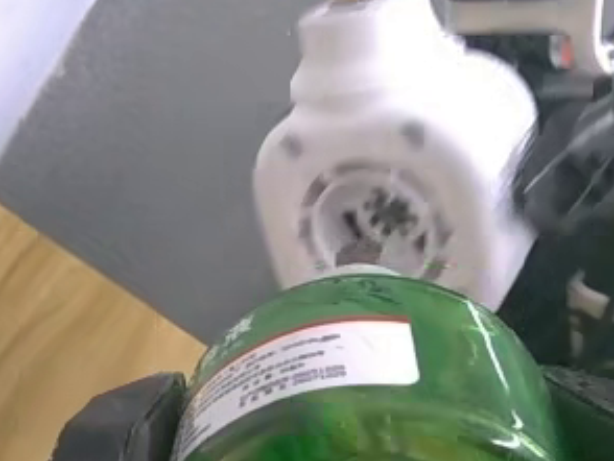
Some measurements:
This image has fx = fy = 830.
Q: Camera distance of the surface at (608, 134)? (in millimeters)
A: 183 millimeters
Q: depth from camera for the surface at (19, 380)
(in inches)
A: 18.0 inches
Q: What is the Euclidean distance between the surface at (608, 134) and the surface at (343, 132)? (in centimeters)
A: 6.3 centimeters
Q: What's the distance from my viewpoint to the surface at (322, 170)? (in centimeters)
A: 16.1 centimeters
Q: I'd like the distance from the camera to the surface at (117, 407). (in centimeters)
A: 8.2 centimeters
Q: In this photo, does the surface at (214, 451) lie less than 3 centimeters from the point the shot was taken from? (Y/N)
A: N
